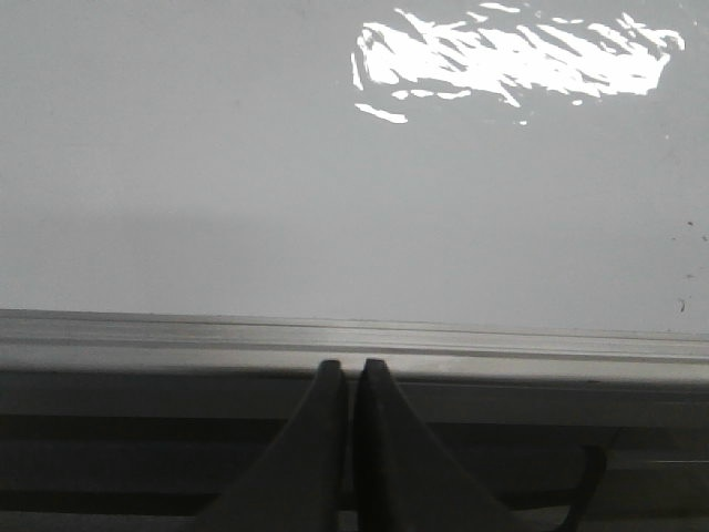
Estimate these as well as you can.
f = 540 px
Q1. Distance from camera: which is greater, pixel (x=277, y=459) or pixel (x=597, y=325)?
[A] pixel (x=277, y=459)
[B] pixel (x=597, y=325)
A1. B

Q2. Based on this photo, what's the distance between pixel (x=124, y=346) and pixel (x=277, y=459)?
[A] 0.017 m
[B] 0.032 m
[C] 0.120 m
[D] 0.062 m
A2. C

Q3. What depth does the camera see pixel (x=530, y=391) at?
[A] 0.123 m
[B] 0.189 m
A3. B

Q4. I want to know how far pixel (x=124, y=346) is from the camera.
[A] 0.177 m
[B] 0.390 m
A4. A

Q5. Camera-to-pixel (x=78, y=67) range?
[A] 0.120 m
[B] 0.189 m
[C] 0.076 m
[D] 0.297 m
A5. B

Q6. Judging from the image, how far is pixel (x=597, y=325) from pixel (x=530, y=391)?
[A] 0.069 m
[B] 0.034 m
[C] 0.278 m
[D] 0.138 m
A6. B

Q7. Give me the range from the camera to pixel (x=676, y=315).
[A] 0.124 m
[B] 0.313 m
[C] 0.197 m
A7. C

